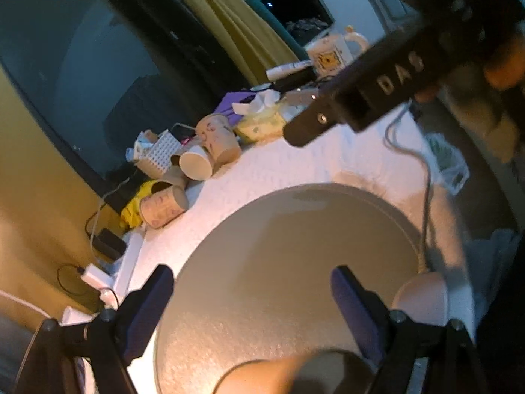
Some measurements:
need width of the brown paper cup near <163, 206>
(in m) -> 0.061m
please estimate depth for the brown paper cup near <163, 206>
(in m) -> 0.411m
